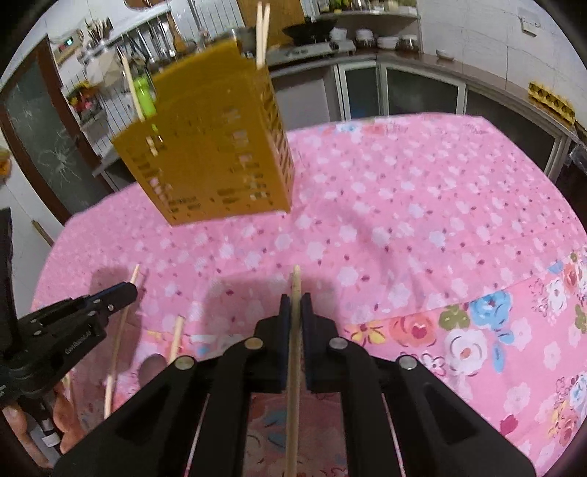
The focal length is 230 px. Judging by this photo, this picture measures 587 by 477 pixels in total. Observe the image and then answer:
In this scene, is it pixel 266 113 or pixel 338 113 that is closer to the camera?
pixel 266 113

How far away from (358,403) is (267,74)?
23.2cm

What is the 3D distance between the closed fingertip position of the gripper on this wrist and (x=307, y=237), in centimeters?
6.9

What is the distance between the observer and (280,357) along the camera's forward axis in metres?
0.07

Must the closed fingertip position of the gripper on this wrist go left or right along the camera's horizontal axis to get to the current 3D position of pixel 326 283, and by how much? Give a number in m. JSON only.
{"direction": "right", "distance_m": 0.022}

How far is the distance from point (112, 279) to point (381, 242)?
29.9 cm

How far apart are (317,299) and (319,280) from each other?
0.047ft

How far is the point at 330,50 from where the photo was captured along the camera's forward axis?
0.83 metres

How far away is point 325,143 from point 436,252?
196mm

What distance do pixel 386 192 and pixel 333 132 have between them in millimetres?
145

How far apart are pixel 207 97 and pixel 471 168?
279 millimetres

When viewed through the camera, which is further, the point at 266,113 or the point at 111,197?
the point at 111,197

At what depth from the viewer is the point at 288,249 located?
0.18 metres

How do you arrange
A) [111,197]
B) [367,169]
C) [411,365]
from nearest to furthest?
[411,365], [367,169], [111,197]

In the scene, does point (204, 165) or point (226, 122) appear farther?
point (204, 165)

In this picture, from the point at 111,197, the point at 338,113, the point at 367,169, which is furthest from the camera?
the point at 338,113

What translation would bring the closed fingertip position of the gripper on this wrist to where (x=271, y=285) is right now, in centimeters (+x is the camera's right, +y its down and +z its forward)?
(-1.8, -0.4, 3.6)

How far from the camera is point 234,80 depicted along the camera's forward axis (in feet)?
0.39

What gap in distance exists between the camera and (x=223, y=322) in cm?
15.3

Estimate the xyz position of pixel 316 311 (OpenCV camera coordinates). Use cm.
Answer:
(1.5, 4.7, 14.5)

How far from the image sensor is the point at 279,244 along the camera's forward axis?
18.7 centimetres

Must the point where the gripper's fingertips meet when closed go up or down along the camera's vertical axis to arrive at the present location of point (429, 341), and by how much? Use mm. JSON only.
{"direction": "down", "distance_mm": 26}

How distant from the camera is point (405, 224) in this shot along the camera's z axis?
0.561ft

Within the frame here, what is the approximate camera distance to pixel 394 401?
0.171 feet

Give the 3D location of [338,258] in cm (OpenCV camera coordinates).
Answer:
(3.3, 1.3, 16.6)

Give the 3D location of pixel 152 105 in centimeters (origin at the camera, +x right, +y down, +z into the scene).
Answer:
(-15.8, -15.2, 18.2)

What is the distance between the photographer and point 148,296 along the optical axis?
7.18 inches
